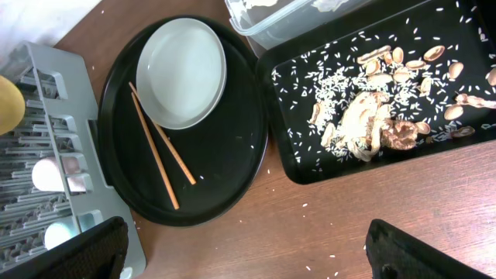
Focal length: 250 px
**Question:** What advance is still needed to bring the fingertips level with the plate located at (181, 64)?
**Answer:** Approx. 387 millimeters.

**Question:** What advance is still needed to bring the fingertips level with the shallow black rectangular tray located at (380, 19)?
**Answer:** Approx. 285 millimeters.

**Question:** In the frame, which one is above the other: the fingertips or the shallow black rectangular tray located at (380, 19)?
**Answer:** The shallow black rectangular tray located at (380, 19) appears above the fingertips in the frame.

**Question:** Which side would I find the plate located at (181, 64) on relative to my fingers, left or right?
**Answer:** Left, no doubt.

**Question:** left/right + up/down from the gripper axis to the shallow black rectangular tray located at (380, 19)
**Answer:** The gripper should go 171 millimeters right and 78 millimeters up.

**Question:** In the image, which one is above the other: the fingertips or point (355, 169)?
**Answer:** Point (355, 169) appears above the fingertips in the image.

